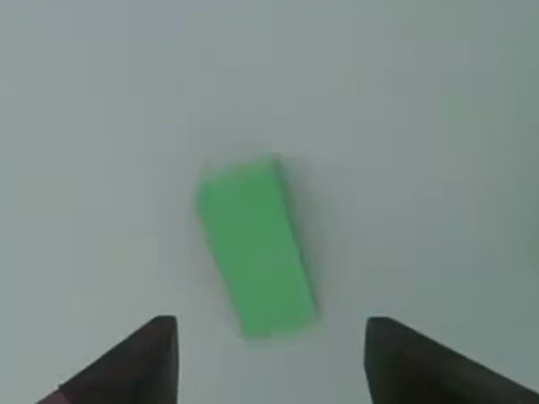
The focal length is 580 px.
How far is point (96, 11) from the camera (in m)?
0.233
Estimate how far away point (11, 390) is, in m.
0.230
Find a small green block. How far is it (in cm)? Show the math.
Pixel: (243, 215)
Opposite edges: (216, 260), (297, 239)
Size in the image = sqrt((297 - 216)^2 + (260 - 239)^2) = 84 px
Actual size ≈ 3.1 cm
Distance = focal length * actual size / size in the image = 580 * 3.1 / 84 = 21.4 cm
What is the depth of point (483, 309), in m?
0.204
